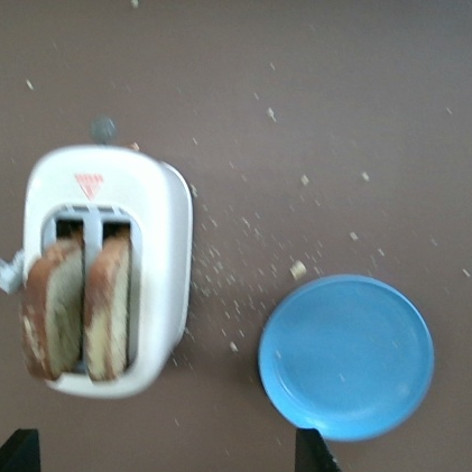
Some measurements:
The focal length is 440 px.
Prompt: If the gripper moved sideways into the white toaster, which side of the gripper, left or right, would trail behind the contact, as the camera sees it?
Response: Right.

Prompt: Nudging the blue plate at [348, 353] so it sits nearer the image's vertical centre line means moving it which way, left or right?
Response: Left.

